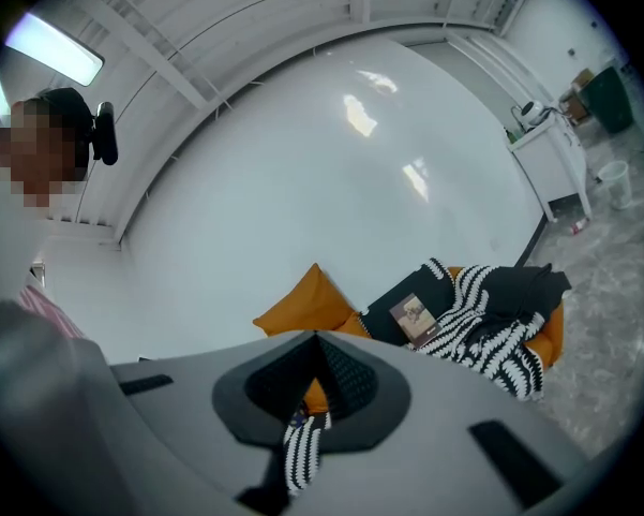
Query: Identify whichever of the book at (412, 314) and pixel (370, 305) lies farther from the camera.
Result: That's pixel (370, 305).
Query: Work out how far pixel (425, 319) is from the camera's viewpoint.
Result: The depth is 64.0 centimeters.
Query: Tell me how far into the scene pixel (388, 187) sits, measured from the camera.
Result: 80.5 centimeters, roughly.
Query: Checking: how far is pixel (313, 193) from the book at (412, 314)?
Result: Approximately 78.9 centimeters.
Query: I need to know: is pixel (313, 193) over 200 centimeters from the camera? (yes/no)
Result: No.
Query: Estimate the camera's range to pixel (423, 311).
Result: Estimated at 65.8 centimeters.
